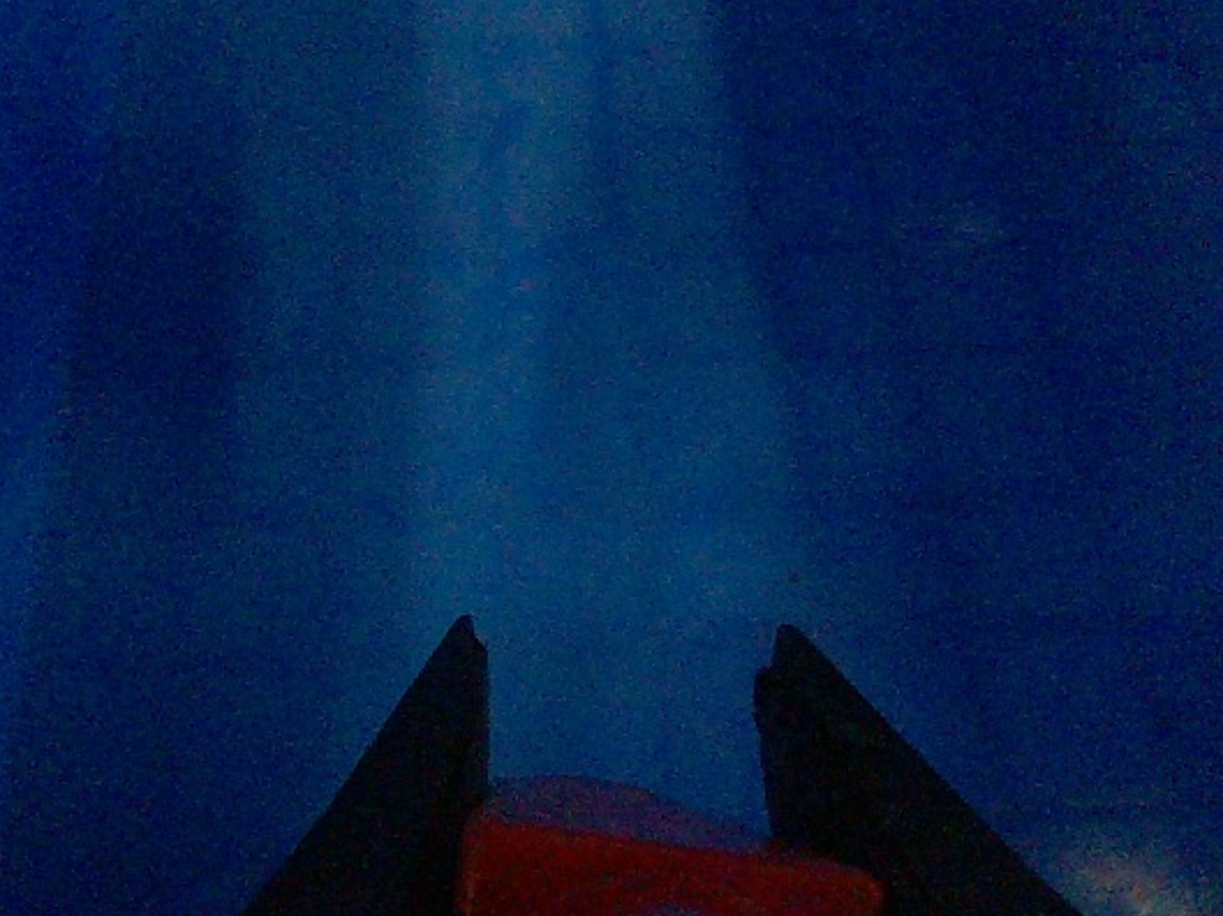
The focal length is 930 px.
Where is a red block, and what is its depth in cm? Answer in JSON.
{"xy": [660, 905], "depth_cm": 6.5}
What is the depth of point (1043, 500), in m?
0.22
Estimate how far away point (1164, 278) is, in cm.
24.2
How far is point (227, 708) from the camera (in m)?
0.19
